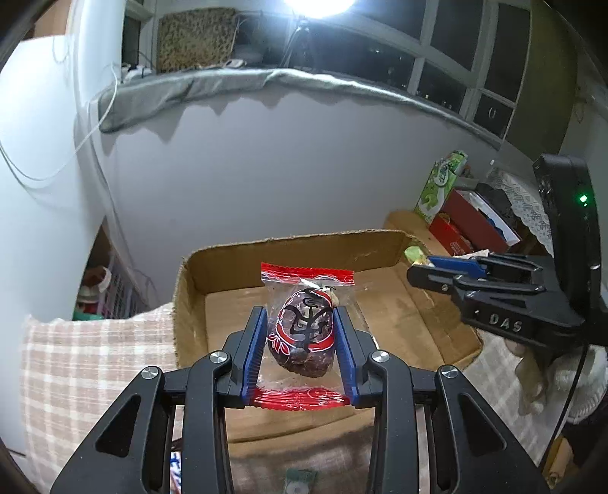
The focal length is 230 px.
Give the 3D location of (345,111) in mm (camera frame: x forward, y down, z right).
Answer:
(509, -362, 117)

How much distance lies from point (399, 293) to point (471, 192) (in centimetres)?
78.1

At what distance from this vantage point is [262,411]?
0.158m

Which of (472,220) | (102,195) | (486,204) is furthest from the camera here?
(486,204)

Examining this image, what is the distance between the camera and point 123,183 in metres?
0.447

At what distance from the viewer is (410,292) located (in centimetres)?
26.2

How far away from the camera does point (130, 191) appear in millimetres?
472

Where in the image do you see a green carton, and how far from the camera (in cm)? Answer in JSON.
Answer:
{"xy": [443, 188], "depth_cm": 72.2}

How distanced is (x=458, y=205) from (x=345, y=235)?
2.278 feet

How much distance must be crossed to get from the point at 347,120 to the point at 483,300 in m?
0.572

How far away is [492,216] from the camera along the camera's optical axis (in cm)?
66.6

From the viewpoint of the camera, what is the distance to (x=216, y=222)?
2.075ft

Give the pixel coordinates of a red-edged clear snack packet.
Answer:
(304,336)

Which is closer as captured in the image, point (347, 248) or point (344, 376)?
point (344, 376)

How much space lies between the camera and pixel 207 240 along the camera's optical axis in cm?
67.0

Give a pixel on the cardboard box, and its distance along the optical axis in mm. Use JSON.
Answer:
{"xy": [296, 245], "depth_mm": 225}

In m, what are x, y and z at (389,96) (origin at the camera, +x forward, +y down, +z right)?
(0.500, -0.430, 0.245)

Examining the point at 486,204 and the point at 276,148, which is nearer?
the point at 276,148

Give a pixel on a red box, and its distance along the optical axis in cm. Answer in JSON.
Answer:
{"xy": [471, 224], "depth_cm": 64.1}

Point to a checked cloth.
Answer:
(87, 365)

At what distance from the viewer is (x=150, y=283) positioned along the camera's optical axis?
0.710 meters

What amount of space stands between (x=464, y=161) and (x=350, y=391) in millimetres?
920
